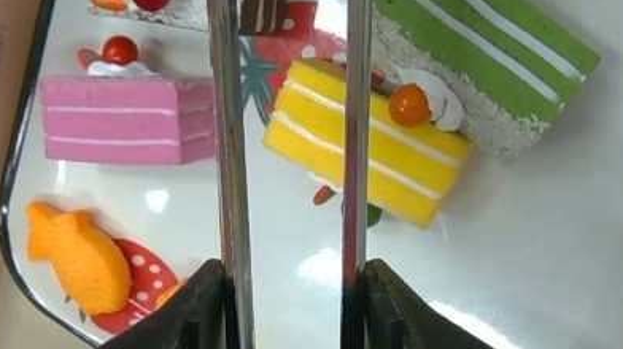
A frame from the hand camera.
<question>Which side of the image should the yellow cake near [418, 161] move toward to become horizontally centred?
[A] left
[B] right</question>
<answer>[A]</answer>
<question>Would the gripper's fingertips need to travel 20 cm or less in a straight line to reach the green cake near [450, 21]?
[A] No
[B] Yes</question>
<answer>[B]</answer>
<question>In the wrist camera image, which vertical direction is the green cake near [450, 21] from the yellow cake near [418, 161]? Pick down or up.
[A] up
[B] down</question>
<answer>[A]</answer>
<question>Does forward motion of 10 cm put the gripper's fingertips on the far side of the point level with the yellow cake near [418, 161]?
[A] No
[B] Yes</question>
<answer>[B]</answer>
